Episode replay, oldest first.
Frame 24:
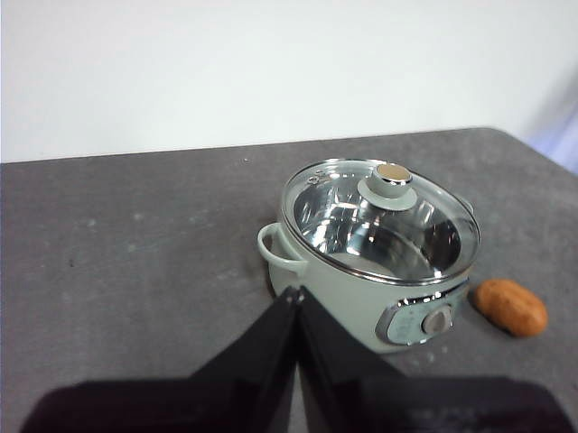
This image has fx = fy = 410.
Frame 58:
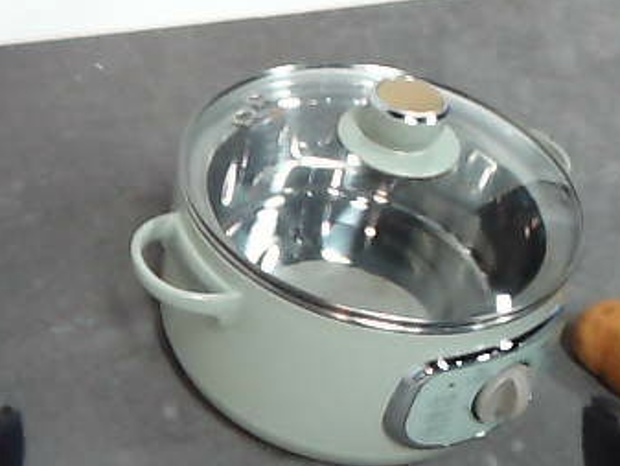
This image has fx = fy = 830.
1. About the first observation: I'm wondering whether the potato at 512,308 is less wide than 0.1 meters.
Yep
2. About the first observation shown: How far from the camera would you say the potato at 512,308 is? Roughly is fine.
About 0.54 meters
